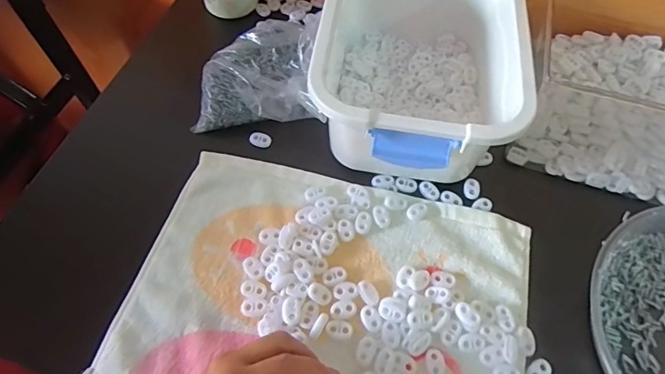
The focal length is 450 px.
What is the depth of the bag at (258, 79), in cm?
48.1
